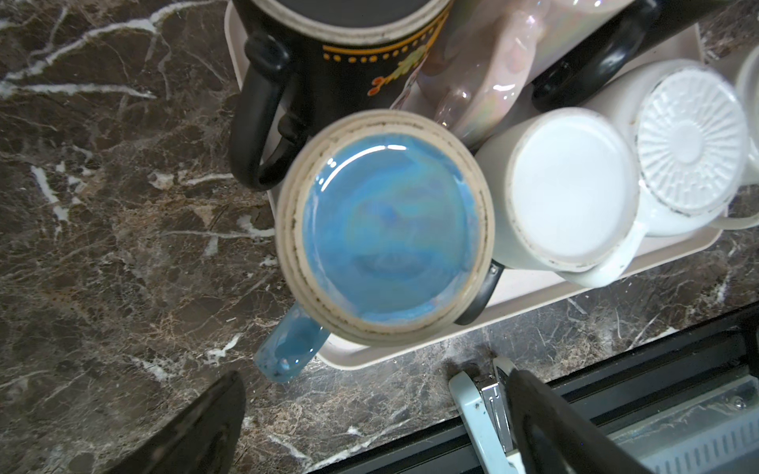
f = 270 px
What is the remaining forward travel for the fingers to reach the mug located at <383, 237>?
2.5 centimetres from the fingertips.
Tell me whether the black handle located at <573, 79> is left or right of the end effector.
Right, as far as I can tell.
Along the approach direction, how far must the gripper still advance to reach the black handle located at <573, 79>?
Estimated 12.1 centimetres.
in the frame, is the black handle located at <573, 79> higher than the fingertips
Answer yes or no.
Yes.
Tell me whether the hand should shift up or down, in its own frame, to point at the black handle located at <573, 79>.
It's up in the gripper's frame.
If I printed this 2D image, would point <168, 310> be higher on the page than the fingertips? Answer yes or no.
Yes.
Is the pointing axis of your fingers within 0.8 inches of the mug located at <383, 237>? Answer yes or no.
no
